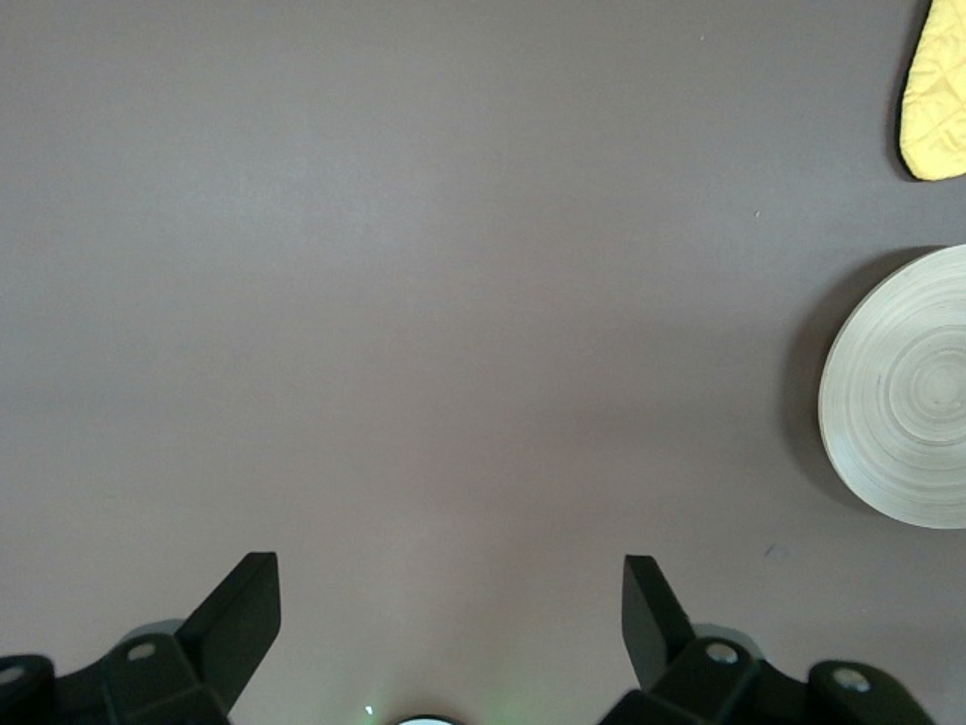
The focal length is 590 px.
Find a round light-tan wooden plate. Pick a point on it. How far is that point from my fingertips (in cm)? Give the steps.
Where the fingertips would meet: at (451, 590), depth ~ 16.4 cm
Round light-tan wooden plate: at (904, 394), depth ~ 61.8 cm
Forward = object depth - fingertip depth = 61.8 - 16.4 = 45.4 cm
Right of the fingertips ~ 45.5 cm
Down from the fingertips ~ -3.5 cm
Straight-line distance = sqrt(forward**2 + right**2 + down**2) = sqrt(45.4**2 + 45.5**2 + (-3.5)**2) = 64.4 cm
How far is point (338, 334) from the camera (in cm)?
63.3
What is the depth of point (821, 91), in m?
0.578
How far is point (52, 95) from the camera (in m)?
0.593
